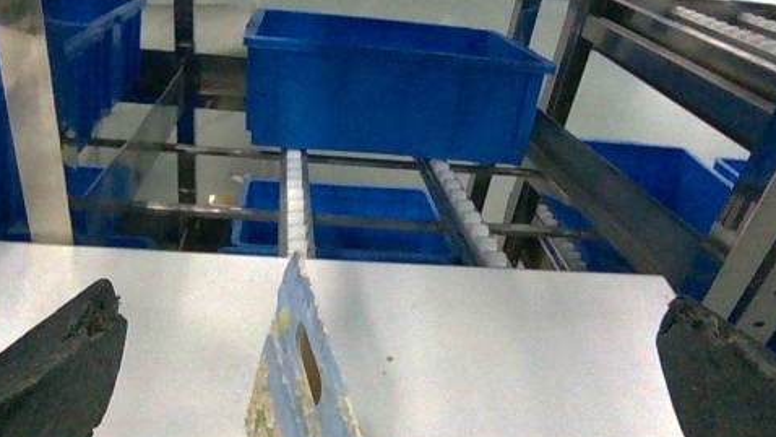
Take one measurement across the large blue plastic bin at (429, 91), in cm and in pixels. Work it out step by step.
True size: about 43.9 cm
Endpoints: (248, 75), (536, 101)
Size in the image = sqrt((536 - 248)^2 + (101 - 75)^2) = 289 px
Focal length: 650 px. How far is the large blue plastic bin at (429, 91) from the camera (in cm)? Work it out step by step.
Distance from the camera = focal length * true size / size in the image = 650 * 43.9 / 289 = 98.7 cm
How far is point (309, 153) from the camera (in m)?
1.11
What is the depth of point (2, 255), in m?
0.56
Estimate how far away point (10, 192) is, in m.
0.66
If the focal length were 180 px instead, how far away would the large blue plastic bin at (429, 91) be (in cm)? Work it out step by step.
Distance from the camera = focal length * true size / size in the image = 180 * 43.9 / 289 = 27.3 cm
